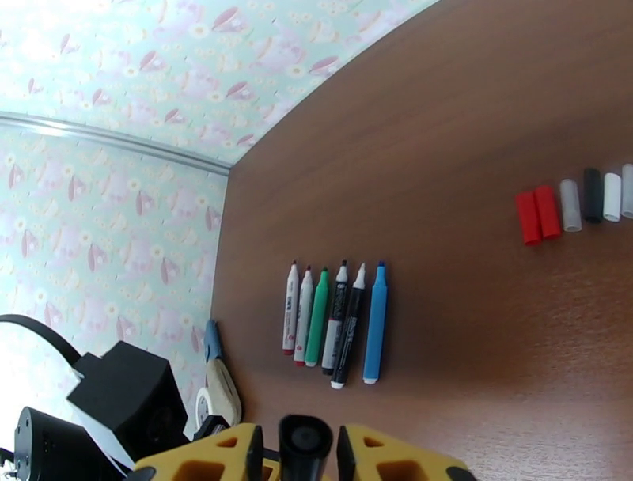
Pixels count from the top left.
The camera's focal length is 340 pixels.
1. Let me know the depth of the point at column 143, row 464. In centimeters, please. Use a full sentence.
Along the camera's viewing axis, the point at column 143, row 464 is 6 centimeters out.
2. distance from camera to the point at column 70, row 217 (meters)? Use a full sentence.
Relative to the camera, the point at column 70, row 217 sits at a depth of 0.65 meters.
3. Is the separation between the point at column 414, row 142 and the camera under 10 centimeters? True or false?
false
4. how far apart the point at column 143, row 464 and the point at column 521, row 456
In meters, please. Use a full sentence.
The estimated distance from the point at column 521, row 456 to the point at column 143, row 464 is 0.25 meters.
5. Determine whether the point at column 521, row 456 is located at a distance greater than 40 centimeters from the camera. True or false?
false
